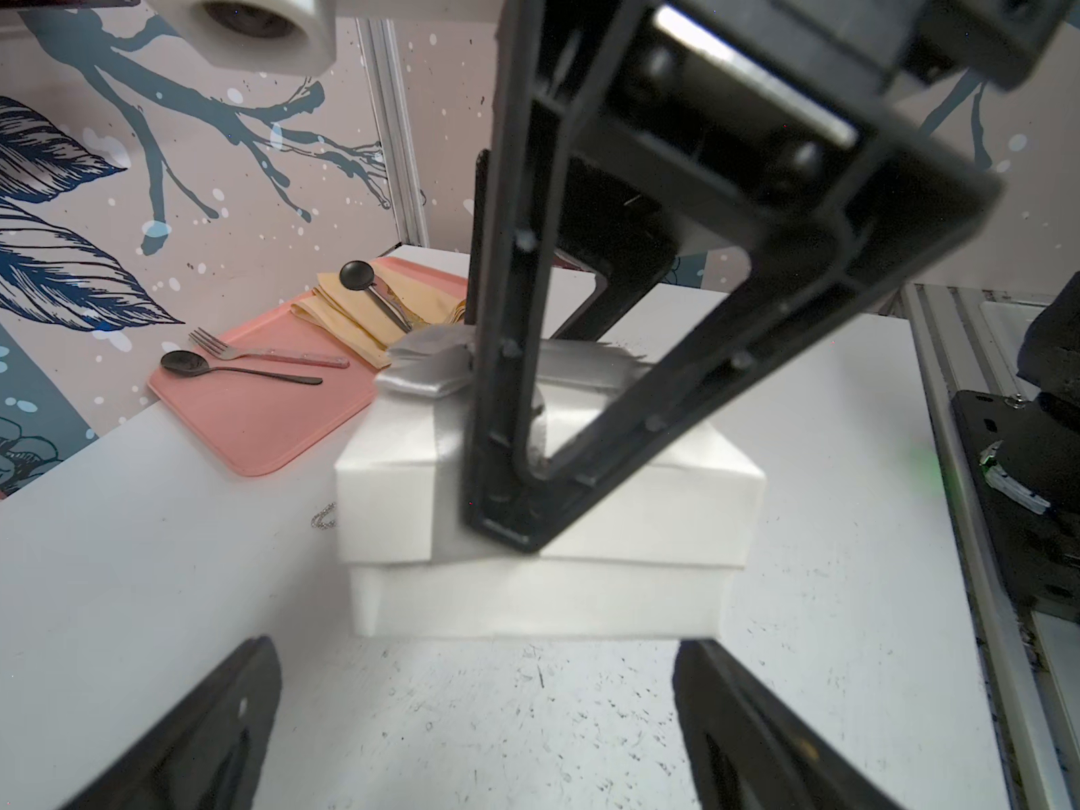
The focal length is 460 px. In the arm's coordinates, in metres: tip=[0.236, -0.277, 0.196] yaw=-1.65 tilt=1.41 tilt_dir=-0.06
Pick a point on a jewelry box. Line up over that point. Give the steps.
Jewelry box: pixel (391, 505)
Going straight down, the gripper lands at: (475, 654)
Offset right in the image ≈ -0.010 m
Offset up in the image ≈ 0.003 m
Image right, in the arm's axes = (cos(yaw), sin(yaw)) = (cos(-1.65), sin(-1.65)) = (-0.079, -0.997)
Image up, in the arm's axes = (-sin(yaw), cos(yaw)) = (0.997, -0.079)
Move = offset right × image right + offset up × image up = -0.010 × (-0.079, -0.997) + 0.003 × (0.997, -0.079) = (0.004, 0.010) m
New position = tip + move = (0.236, -0.277) + (0.004, 0.010) = (0.240, -0.267) m
Distance to move = √(0.004² + 0.010²) = 0.011 m
Lined up to begin with (within 0.02 m)? 0.011 < 0.02, so yes
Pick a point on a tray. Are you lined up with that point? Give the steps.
Tray: pixel (263, 414)
Going straight down, the gripper lands at: (475, 654)
Offset right in the image ≈ -0.244 m
Offset up in the image ≈ 0.327 m
Image right, in the arm's axes = (cos(yaw), sin(yaw)) = (cos(-1.65), sin(-1.65)) = (-0.079, -0.997)
Image up, in the arm's axes = (-sin(yaw), cos(yaw)) = (0.997, -0.079)
Move = offset right × image right + offset up × image up = -0.244 × (-0.079, -0.997) + 0.327 × (0.997, -0.079) = (0.345, 0.217) m
New position = tip + move = (0.236, -0.277) + (0.345, 0.217) = (0.581, -0.060) m
Distance to move = √(0.345² + 0.217²) = 0.408 m
Lined up (within 0.02 m)? 0.408 ≥ 0.02, so no
